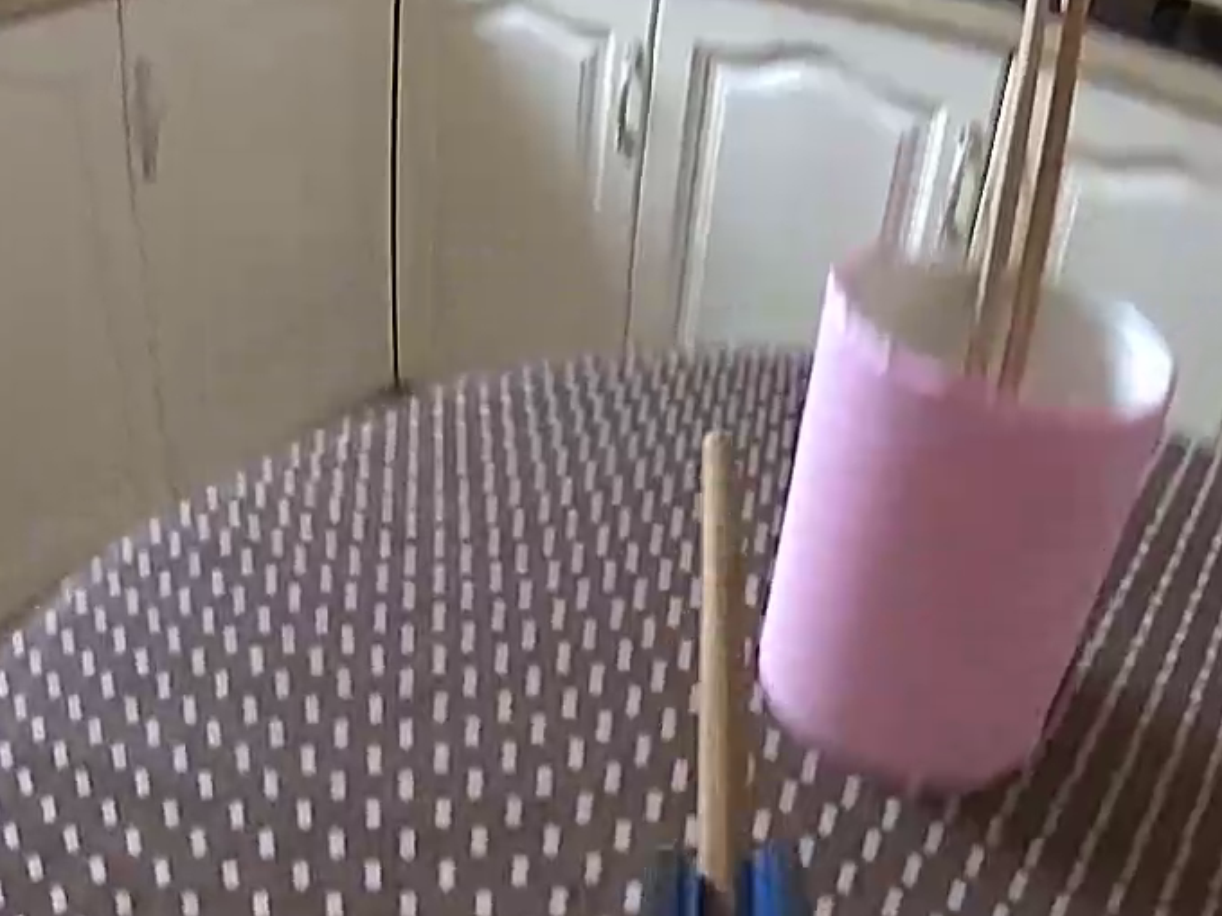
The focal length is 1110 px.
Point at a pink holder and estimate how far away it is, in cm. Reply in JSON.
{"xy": [956, 515], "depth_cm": 23.0}
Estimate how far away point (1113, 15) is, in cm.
104.1
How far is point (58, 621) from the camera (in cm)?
28.5
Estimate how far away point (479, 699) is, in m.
0.286
